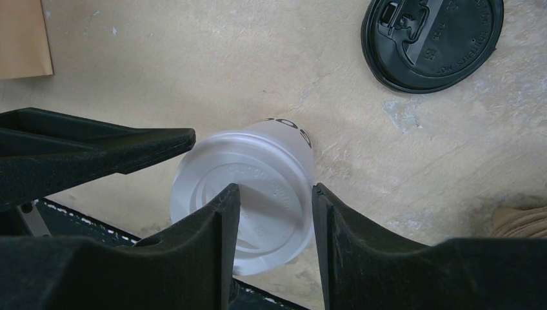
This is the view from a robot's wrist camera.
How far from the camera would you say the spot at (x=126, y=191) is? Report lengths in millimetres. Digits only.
325
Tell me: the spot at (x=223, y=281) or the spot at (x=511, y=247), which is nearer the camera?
spot at (x=511, y=247)
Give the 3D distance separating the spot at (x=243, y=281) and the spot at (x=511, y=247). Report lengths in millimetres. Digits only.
341
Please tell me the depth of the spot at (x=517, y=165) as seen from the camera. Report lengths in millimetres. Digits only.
227
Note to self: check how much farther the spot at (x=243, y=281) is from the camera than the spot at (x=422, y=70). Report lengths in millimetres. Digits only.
141
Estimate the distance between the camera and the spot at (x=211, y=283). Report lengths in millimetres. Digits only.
85
